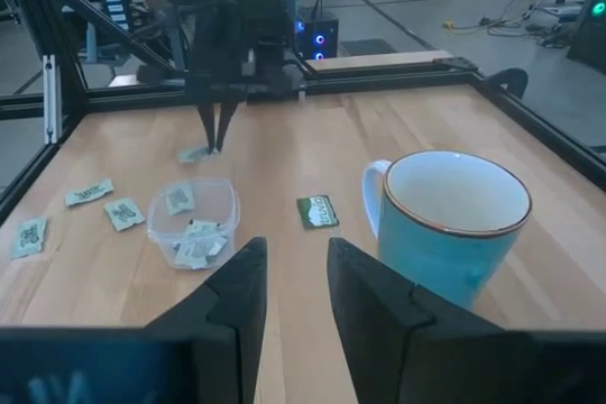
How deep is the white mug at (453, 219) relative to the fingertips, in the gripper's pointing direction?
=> Approx. 11.2 centimetres
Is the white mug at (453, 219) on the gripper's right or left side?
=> Right
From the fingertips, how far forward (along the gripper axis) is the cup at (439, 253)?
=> Approx. 11.1 centimetres
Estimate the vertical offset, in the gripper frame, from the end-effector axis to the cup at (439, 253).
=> Down 5.7 centimetres
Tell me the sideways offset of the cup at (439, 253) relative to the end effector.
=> Right 10.2 centimetres
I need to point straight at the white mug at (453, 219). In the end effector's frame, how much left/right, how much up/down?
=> Right 10.8 centimetres, then down 3.4 centimetres
